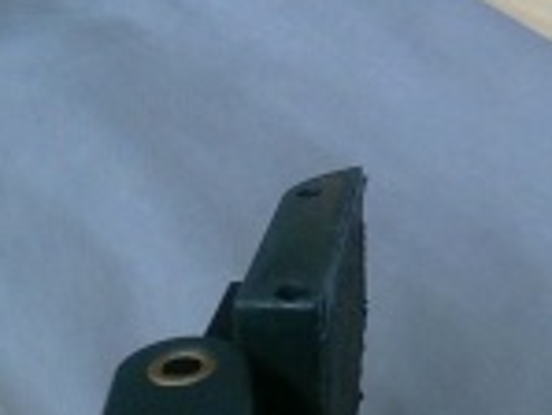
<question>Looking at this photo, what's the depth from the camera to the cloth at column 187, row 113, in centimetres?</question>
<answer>25</answer>
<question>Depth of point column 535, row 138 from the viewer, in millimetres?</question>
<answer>223</answer>
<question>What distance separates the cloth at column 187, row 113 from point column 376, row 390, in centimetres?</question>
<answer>11</answer>
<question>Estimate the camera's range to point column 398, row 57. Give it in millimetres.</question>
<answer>251</answer>
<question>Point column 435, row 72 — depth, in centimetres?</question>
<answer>24</answer>
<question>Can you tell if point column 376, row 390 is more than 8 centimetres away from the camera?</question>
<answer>Yes</answer>
